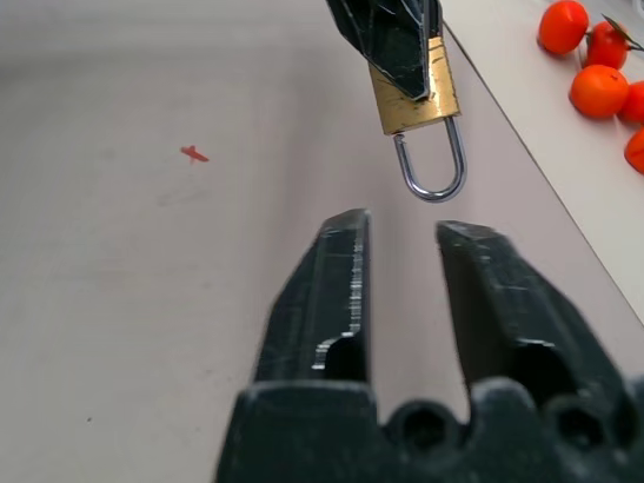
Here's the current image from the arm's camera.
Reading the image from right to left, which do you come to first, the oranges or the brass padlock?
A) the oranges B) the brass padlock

A) the oranges

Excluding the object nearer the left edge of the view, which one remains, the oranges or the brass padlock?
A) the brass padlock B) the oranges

B) the oranges

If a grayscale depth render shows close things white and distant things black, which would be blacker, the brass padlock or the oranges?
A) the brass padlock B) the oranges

B) the oranges

